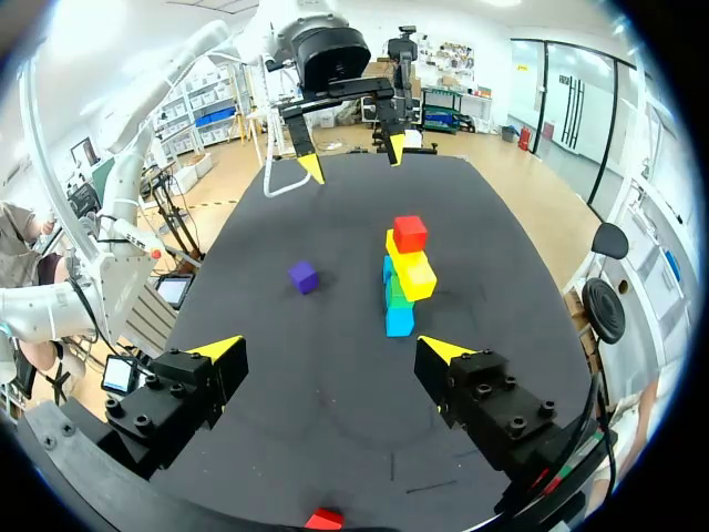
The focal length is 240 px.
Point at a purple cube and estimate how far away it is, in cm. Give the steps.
Location: (304, 276)
Edges: (294, 265), (314, 290)
Size in pixels = √((314 - 294)² + (290 - 265)²) = 32 px
Physical size ≈ 4.8 cm
Depth = focal length × physical size / size in pixels = 240 × 4.8 / 32 = 36.0 cm
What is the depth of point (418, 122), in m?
3.188
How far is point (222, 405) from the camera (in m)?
0.072
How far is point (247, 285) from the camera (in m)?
0.362
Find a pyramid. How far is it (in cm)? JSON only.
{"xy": [401, 277], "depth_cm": 25.8}
